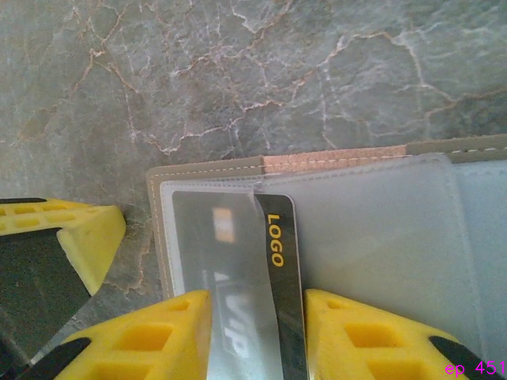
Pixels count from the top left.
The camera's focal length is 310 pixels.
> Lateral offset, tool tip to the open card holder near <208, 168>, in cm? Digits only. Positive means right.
-1.9
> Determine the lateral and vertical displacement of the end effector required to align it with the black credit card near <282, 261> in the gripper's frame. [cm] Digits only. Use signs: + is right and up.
[+0.8, +0.9]
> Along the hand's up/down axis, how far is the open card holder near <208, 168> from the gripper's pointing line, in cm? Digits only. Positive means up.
+2.6
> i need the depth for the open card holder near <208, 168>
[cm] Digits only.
12.0
